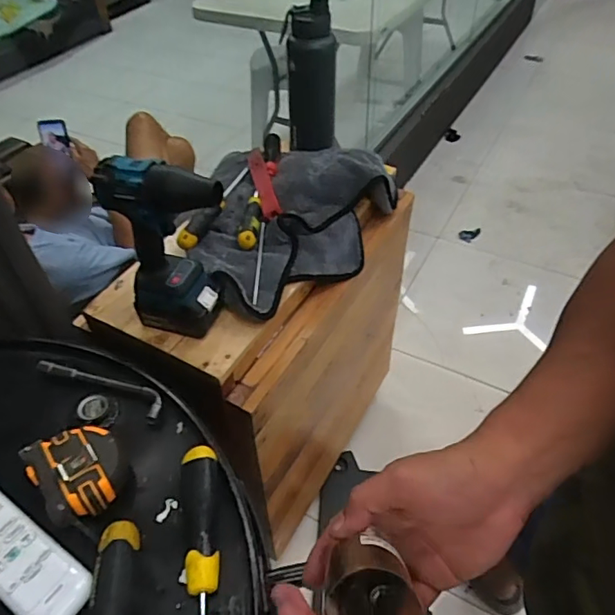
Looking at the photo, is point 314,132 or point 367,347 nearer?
point 314,132

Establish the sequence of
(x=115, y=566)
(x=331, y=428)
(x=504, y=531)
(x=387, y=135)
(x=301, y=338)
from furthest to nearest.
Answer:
(x=387, y=135)
(x=331, y=428)
(x=301, y=338)
(x=115, y=566)
(x=504, y=531)

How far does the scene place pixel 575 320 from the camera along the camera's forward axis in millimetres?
366

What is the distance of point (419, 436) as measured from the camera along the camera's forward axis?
1464 mm

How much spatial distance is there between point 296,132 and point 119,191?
51.1cm

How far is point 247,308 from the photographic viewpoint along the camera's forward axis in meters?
0.75

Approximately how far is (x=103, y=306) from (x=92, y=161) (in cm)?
78.1

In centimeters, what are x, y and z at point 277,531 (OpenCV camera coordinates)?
(-6.4, 47.5, 109.8)

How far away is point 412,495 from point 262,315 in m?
0.46

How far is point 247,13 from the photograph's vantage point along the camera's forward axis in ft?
6.01

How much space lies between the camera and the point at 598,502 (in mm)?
393

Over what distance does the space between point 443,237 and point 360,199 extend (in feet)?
3.89

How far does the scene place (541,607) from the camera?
0.55m

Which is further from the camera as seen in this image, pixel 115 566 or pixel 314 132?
pixel 314 132

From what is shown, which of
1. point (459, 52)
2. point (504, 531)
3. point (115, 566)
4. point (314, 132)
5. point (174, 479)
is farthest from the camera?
point (459, 52)

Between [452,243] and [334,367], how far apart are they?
3.862 ft

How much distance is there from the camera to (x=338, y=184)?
35.81 inches

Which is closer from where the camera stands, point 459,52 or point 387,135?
point 387,135

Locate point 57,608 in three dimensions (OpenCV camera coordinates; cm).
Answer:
(-17.8, 21.5, 37.0)

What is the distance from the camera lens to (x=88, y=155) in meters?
1.43

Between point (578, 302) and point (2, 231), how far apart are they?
724 millimetres

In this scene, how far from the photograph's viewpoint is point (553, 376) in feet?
1.15

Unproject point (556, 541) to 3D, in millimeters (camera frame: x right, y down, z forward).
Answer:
(237, 222, 492)
